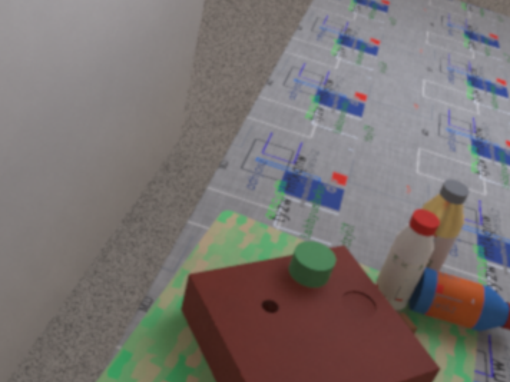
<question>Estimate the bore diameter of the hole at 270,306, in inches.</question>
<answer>0.7</answer>
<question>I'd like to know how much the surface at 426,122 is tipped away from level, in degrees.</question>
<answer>0</answer>
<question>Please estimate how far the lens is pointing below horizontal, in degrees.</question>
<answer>36</answer>
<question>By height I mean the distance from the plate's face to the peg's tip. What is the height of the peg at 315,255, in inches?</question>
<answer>1.0</answer>
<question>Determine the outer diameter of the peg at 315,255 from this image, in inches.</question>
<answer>1.7</answer>
